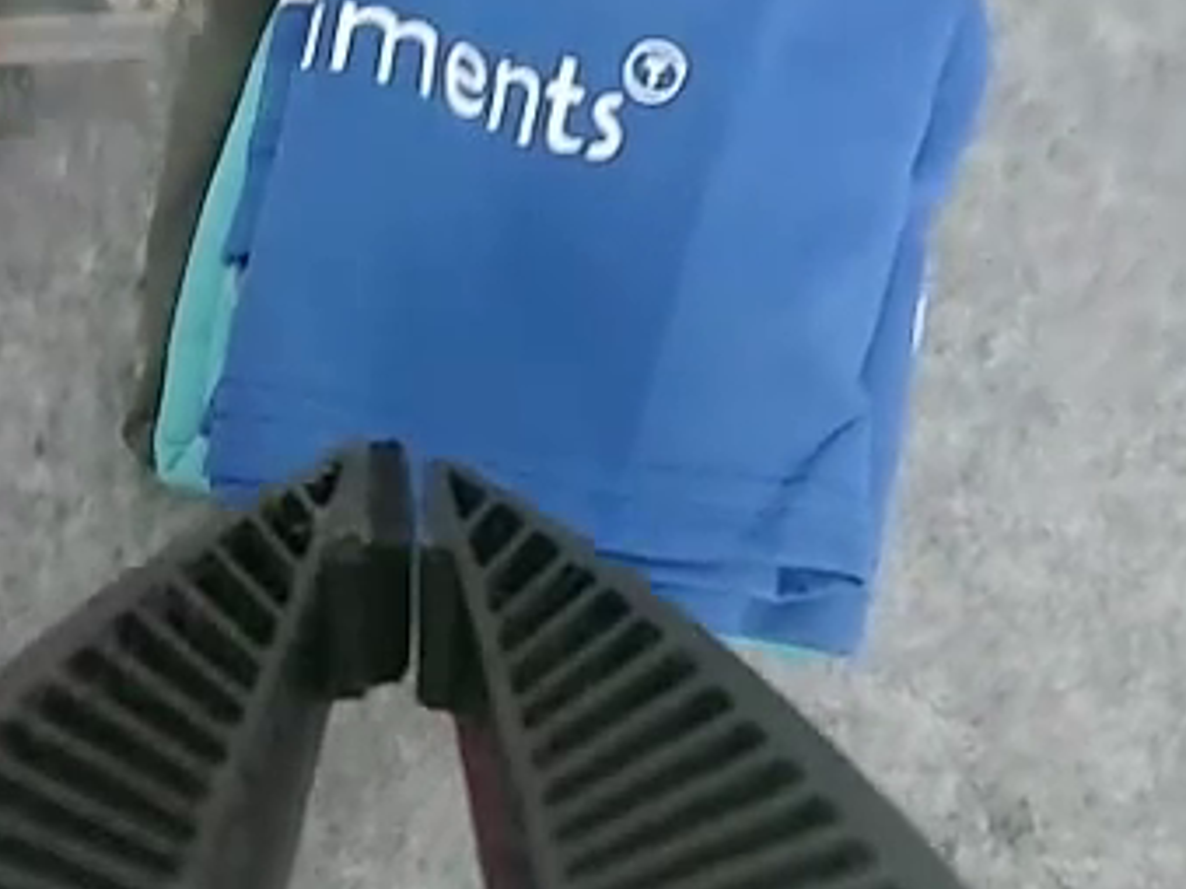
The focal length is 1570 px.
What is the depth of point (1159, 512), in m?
0.412
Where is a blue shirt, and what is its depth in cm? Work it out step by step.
Position in the image: (593, 201)
Endpoints: (253, 56), (927, 244)
Apparent span = sqrt((927 - 253)^2 + (244 - 56)^2) = 700 px
Real span: about 14.0 cm
Depth = focal length * real span / apparent span = 1570 * 14.0 / 700 = 31.4 cm
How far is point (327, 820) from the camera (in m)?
0.308
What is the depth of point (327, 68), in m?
0.287
